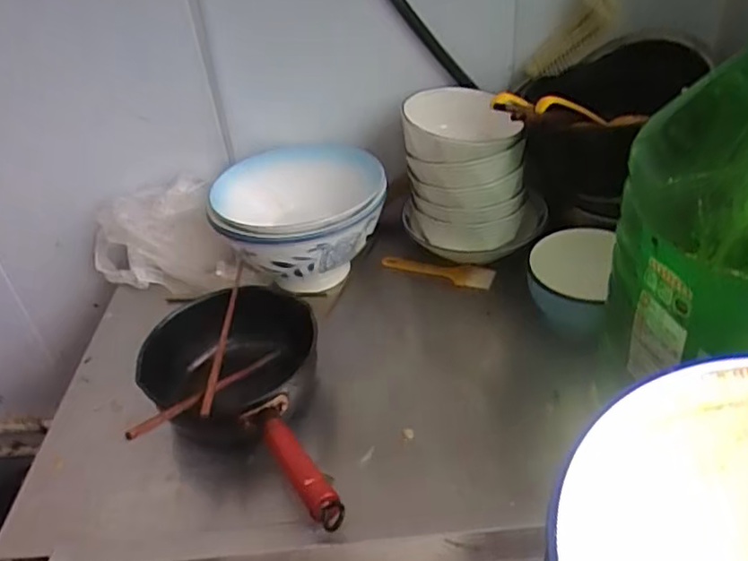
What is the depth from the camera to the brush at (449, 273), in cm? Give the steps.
Opposite edges: (382, 264), (494, 279)
Actual span across the line of sight ≈ 15.4 cm
Span in pixels = √((494 − 382)² + (279 − 264)²) = 113 px
Focal length ≈ 630 px
Distance from the camera = focal length × actual span / span in pixels = 630 × 15.4 / 113 = 85.9 cm
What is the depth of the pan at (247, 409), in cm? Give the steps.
Opposite edges: (166, 317), (335, 530)
Actual span across the line of sight ≈ 27.0 cm
Span in pixels = √((335 − 166)² + (530 − 317)²) = 272 px
Distance from the camera = focal length × actual span / span in pixels = 630 × 27.0 / 272 = 62.5 cm
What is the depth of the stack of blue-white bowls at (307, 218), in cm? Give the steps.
Opposite edges: (206, 204), (384, 204)
Actual span across the line of sight ≈ 24.0 cm
Span in pixels = 384 − 206 = 178 px
Distance from the camera = focal length × actual span / span in pixels = 630 × 24.0 / 178 = 84.9 cm
